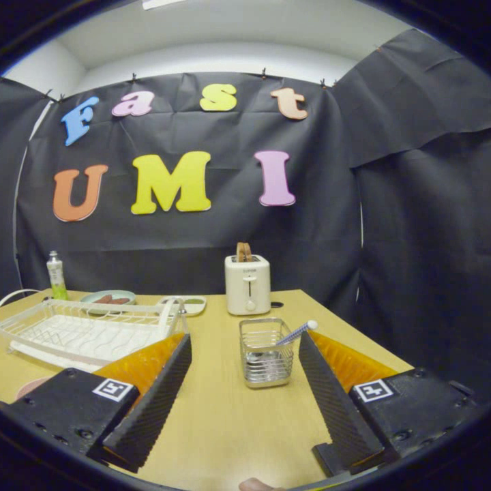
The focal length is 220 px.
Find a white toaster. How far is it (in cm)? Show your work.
Location: (247, 275)
Edge pixels: (226, 285), (270, 283)
Size in pixels = √((270 − 226)² + (285 − 283)²) = 44 px
Actual size ≈ 12.1 cm
Distance from the camera = focal length × actual size ÷ size in pixels = 220 × 12.1 ÷ 44 = 60.5 cm
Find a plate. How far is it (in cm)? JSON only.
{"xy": [196, 302], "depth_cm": 69.0}
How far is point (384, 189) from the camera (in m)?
0.769
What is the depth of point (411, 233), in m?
0.652
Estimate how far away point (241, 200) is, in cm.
90.9
